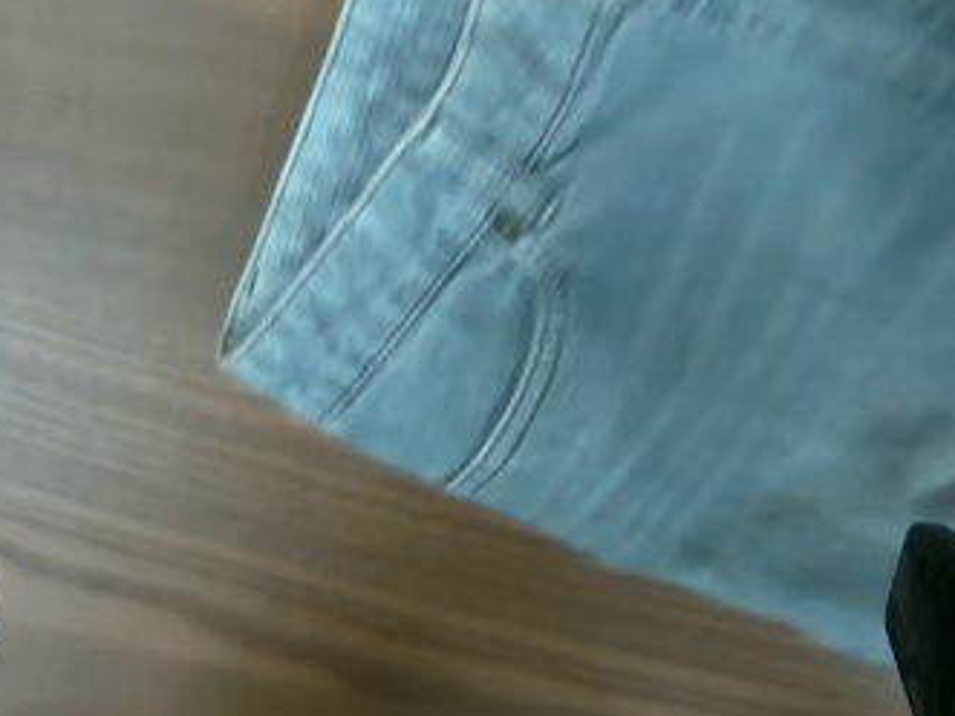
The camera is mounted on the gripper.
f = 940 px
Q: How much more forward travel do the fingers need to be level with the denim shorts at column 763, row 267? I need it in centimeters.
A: 22.2 cm
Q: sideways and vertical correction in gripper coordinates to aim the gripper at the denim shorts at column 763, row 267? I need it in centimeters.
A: 11.2 cm to the right, then 8.2 cm down
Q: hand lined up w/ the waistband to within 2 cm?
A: Yes
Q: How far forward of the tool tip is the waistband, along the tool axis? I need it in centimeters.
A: 22.7 cm
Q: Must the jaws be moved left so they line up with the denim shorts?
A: No
